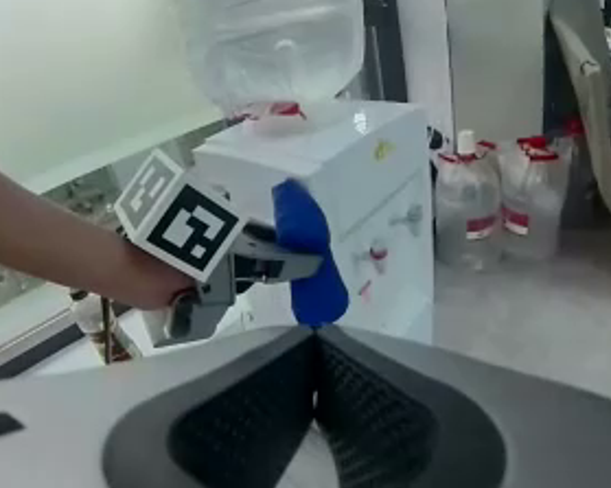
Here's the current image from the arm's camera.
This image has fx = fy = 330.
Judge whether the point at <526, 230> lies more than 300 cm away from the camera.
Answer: no
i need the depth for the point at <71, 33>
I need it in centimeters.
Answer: about 63.0 cm
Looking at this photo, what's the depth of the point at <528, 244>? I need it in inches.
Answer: about 46.7 in
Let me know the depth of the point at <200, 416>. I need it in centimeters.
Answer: about 7.2 cm
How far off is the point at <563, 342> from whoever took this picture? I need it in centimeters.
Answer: about 91.6 cm
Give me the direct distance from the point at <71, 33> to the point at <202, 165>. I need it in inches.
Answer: about 22.9 in
